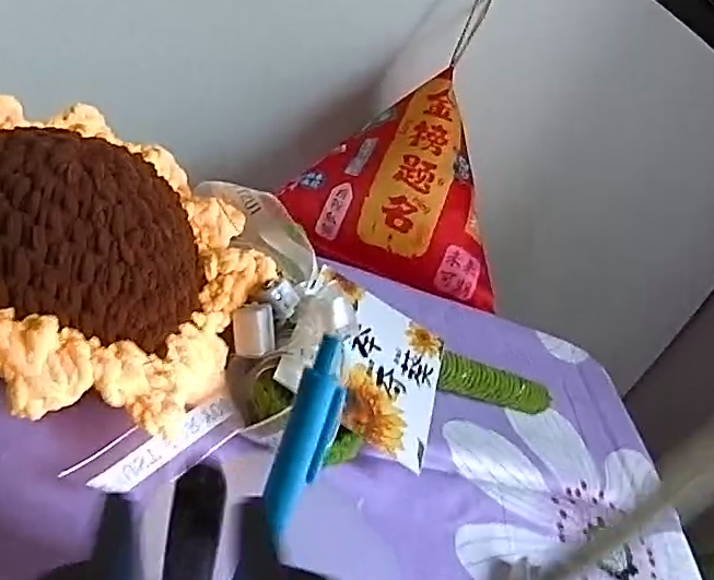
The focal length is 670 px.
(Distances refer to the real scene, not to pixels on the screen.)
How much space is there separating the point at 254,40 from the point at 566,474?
43.3 cm

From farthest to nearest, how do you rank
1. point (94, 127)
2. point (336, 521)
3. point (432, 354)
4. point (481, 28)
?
point (481, 28) → point (432, 354) → point (94, 127) → point (336, 521)

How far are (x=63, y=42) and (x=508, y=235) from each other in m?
0.511

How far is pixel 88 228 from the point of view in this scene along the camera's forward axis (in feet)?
0.845

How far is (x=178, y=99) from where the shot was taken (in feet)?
1.916

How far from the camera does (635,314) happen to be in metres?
0.889

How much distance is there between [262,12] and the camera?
0.550 metres

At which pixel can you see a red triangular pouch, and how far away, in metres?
(411,203), 0.542 metres

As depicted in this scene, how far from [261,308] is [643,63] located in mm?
555

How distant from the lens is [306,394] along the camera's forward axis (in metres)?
0.179

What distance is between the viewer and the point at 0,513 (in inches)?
8.51

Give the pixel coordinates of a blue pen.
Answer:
(307, 427)

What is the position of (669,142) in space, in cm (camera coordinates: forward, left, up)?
(72.2, -37.7, 17.5)

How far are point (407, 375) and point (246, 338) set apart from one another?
10.0 cm

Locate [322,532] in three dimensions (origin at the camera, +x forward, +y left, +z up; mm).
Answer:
(290, 13, -109)

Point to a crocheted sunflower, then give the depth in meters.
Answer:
(61,269), 0.249 meters

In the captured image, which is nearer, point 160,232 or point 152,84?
point 160,232

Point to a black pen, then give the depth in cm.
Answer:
(195,547), 14.9 cm

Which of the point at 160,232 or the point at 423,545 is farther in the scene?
the point at 423,545

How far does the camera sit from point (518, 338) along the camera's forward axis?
0.532 meters

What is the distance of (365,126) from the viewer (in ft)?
2.102

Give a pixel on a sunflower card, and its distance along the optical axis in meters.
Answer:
[395, 389], 0.356 meters
